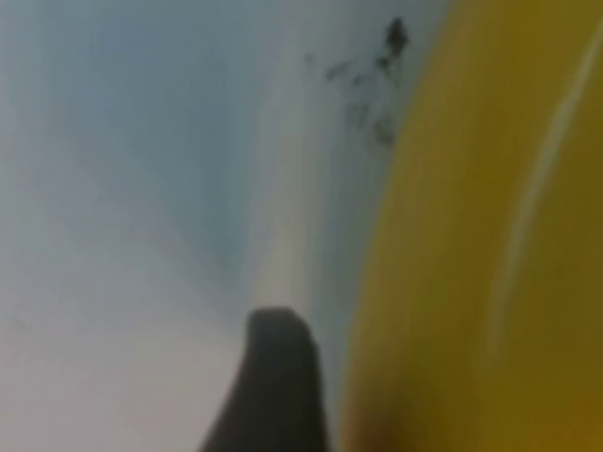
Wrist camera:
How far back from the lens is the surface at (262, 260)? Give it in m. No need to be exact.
Approx. 0.15 m.
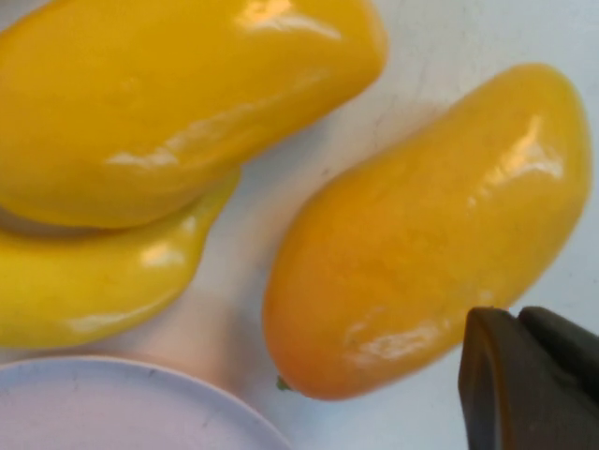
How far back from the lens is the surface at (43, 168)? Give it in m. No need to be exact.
Approx. 0.14 m.
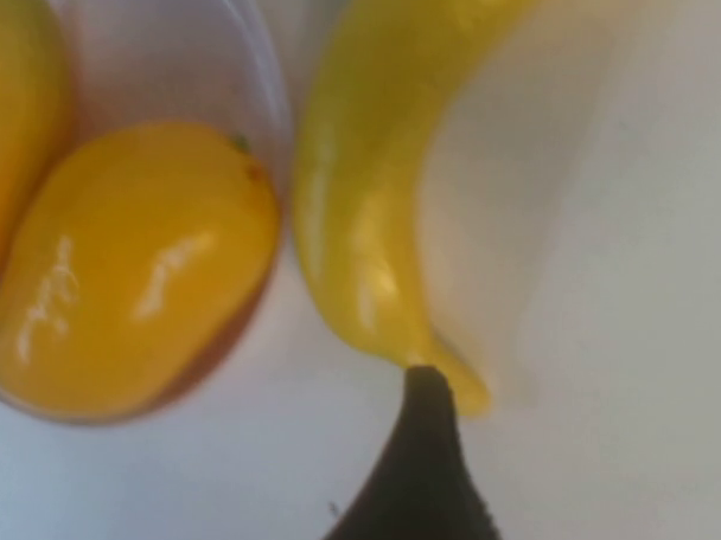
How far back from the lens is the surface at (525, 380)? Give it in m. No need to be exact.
Approx. 0.22 m.
